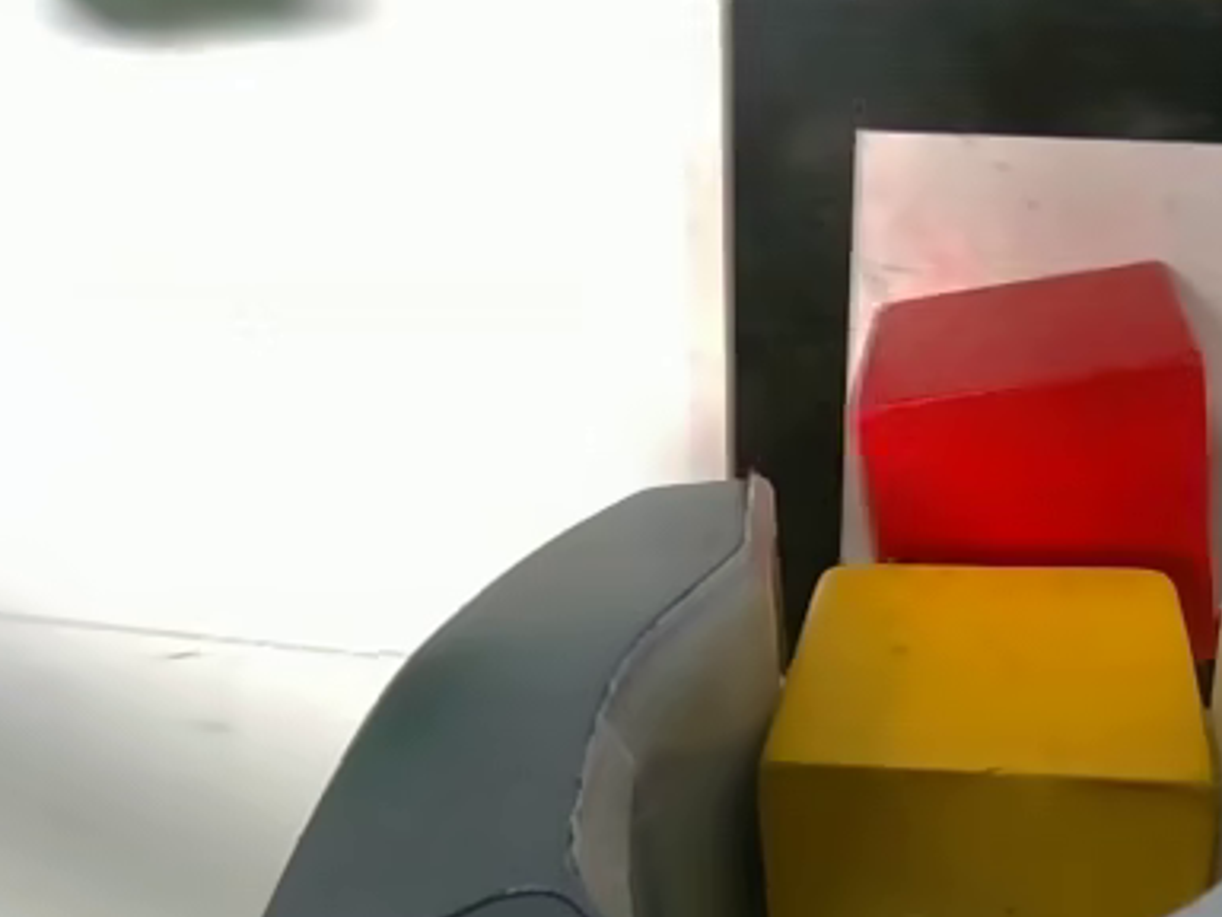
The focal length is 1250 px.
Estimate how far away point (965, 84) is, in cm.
16.1
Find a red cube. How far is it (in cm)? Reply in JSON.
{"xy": [1029, 415], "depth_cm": 14.0}
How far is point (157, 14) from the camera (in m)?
0.17
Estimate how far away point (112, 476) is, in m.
0.21
